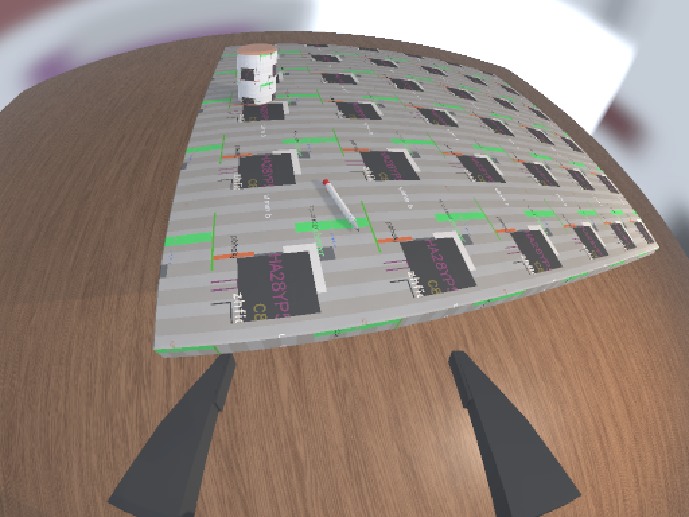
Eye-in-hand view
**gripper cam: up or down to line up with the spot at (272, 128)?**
Aiming the end effector at the spot at (272, 128) requires, in the camera image, a move up.

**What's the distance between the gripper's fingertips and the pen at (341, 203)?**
Right now, the pen at (341, 203) is 24.4 centimetres from the gripper tips.

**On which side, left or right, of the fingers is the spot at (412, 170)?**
The spot at (412, 170) is positioned to the gripper's right.

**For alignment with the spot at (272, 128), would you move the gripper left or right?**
To reach the spot at (272, 128), the hand has to go left.

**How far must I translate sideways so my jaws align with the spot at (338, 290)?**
The lateral move that lines the hand up with the spot at (338, 290) is 0.3 centimetres to the left.

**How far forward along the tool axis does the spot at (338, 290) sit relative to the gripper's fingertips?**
The axial distance from the jaws to the spot at (338, 290) is 14.3 centimetres.

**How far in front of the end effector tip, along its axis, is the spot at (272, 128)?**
The fingertips would draw level with the spot at (272, 128) after a forward move of 40.5 centimetres.

